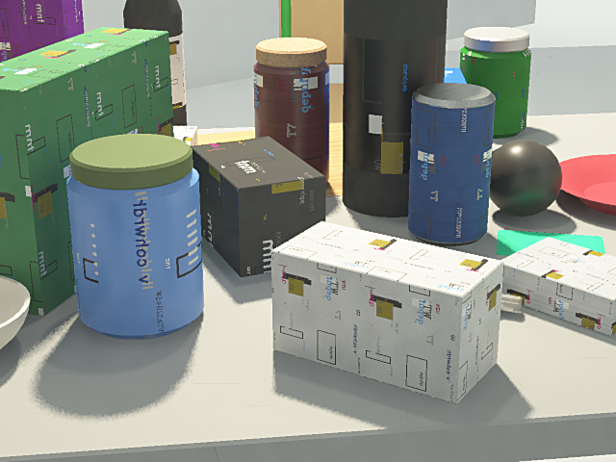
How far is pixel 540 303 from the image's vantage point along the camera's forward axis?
763 mm

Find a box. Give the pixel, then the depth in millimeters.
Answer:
(565, 283), 745 millimeters

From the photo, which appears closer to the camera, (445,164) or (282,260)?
(282,260)

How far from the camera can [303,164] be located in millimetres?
850

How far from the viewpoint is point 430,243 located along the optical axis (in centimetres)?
88.3

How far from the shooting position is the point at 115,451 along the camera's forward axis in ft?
1.986

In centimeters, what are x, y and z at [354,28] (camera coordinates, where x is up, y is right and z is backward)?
(16.9, 3.9, -89.9)

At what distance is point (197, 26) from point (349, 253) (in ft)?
14.103

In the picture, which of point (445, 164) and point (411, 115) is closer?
point (445, 164)

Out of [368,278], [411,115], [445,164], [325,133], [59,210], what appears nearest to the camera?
[368,278]

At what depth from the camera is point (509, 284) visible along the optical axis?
778 millimetres

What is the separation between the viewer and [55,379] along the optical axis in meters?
0.679

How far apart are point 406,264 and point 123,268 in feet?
0.607

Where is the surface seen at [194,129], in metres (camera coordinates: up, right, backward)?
(0.104, -0.115, -1.101)

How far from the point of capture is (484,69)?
1133 mm

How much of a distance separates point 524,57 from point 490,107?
31.1 centimetres

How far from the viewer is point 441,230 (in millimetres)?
872

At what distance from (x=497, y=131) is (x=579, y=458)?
3.850 ft
